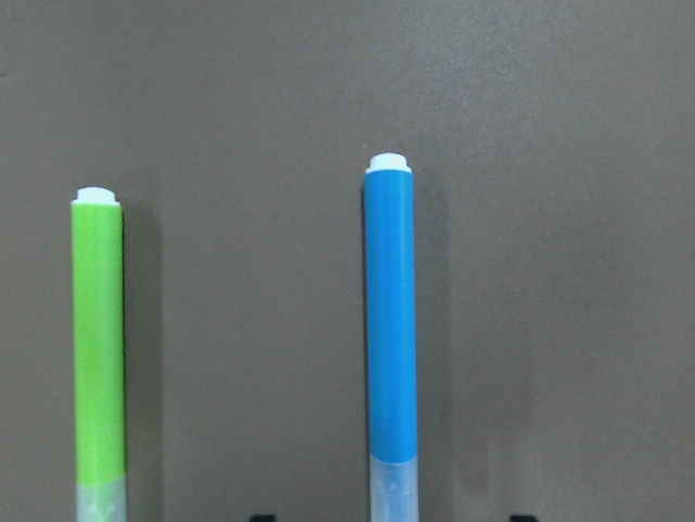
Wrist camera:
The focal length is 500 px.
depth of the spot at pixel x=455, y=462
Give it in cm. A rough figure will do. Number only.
17
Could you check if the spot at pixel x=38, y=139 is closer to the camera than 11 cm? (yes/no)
no
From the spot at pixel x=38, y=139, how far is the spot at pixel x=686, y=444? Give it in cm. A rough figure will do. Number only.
25
